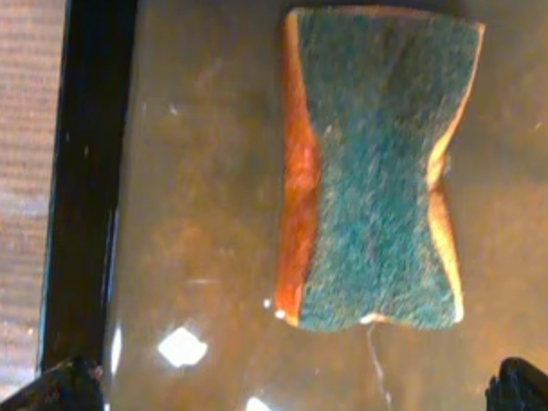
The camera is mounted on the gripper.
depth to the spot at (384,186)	6 inches
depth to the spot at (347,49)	6 inches
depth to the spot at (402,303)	6 inches
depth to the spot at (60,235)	6 inches
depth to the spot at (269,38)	7 inches
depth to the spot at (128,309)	8 inches
